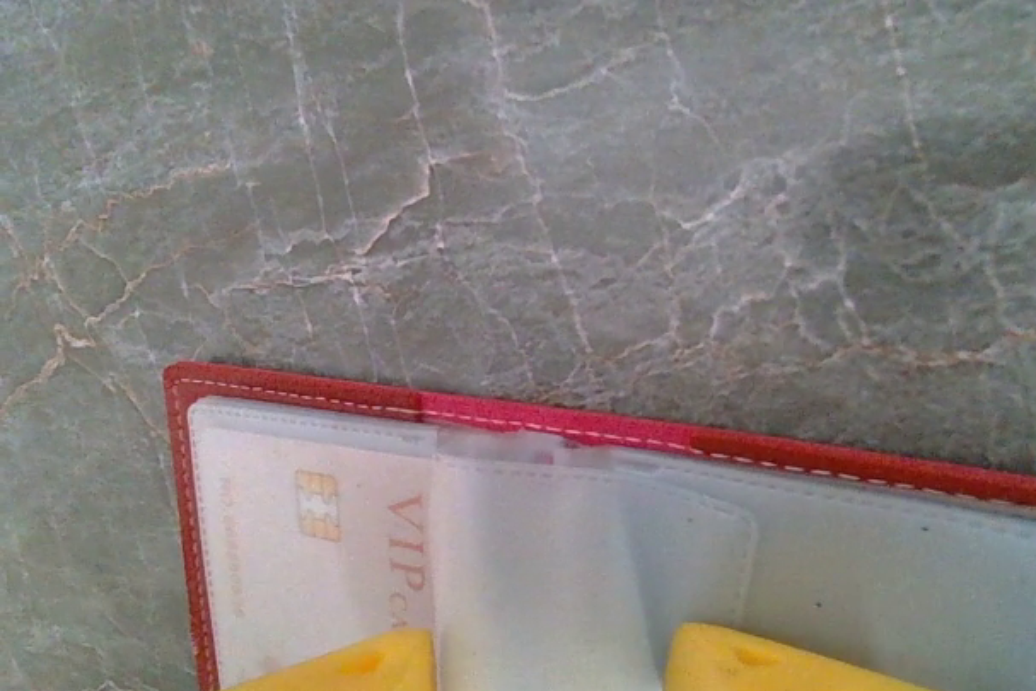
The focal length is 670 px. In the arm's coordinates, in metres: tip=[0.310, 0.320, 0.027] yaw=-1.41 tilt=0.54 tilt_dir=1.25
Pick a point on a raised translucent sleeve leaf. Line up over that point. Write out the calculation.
Raised translucent sleeve leaf: pixel (547, 598)
Going straight down, the gripper lands at: (566, 643)
Offset right in the picture ≈ -0.003 m
Offset up in the picture ≈ 0.007 m
Picture right, in the arm's axes = (cos(yaw), sin(yaw)) = (cos(-1.41), sin(-1.41)) = (0.160, -0.987)
Picture up, in the arm's axes = (-sin(yaw), cos(yaw)) = (0.987, 0.160)
Move = offset right * picture right + offset up * picture up = -0.003 * (0.160, -0.987) + 0.007 * (0.987, 0.160) = (0.006, 0.004) m
New position = tip + move = (0.310, 0.320) + (0.006, 0.004) = (0.316, 0.324) m
Length of the move = sqrt(0.006^2 + 0.004^2) = 0.007 m
Lined up already (within 0.02 m)? 0.007 < 0.02, so yes
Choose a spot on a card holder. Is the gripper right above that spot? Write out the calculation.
Card holder: pixel (291, 389)
Going straight down, the gripper lands at: (566, 643)
Offset right in the picture ≈ -0.055 m
Offset up in the picture ≈ 0.032 m
Picture right, in the arm's axes = (cos(yaw), sin(yaw)) = (cos(-1.41), sin(-1.41)) = (0.160, -0.987)
Picture up, in the arm's axes = (-sin(yaw), cos(yaw)) = (0.987, 0.160)
Move = offset right * picture right + offset up * picture up = -0.055 * (0.160, -0.987) + 0.032 * (0.987, 0.160) = (0.023, 0.059) m
New position = tip + move = (0.310, 0.320) + (0.023, 0.059) = (0.333, 0.379) m
Length of the move = sqrt(0.023^2 + 0.059^2) = 0.063 m
Lined up (within 0.02 m)? 0.063 >= 0.02, so no
